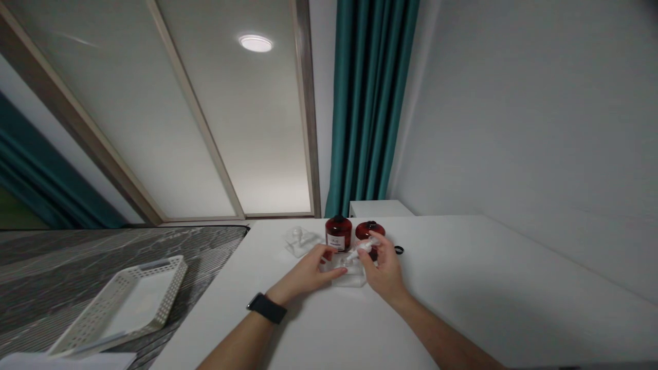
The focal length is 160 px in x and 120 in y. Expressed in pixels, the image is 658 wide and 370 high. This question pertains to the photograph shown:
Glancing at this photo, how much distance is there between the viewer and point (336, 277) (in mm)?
324

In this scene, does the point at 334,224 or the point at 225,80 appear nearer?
the point at 334,224

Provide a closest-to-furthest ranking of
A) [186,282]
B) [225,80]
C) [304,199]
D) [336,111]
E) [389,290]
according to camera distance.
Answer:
[389,290], [186,282], [336,111], [225,80], [304,199]

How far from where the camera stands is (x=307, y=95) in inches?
40.08

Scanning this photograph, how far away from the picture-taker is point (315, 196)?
155.5 cm

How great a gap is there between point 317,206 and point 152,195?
71.31 inches

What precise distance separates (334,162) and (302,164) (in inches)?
14.48

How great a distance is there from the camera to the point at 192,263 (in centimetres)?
67.1

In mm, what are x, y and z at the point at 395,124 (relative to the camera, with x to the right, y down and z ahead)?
(423, -531, 1022)

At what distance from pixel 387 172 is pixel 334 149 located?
472 mm

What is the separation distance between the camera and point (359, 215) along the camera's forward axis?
46.03 inches

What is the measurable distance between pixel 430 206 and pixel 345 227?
100.5 centimetres

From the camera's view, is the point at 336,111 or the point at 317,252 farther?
the point at 336,111

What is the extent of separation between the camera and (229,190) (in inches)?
65.92

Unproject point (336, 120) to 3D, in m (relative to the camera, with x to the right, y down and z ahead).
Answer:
(0.048, -0.567, 1.025)

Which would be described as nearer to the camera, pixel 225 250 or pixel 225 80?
pixel 225 250

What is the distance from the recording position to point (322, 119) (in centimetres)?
108.5

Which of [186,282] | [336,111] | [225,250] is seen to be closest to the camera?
[186,282]

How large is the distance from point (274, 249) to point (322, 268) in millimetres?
165

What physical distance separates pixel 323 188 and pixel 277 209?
723 millimetres

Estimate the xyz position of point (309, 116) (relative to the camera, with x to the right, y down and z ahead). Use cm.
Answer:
(-13.2, -65.0, 110.9)

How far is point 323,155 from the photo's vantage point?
123.9cm

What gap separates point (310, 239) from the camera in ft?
1.747
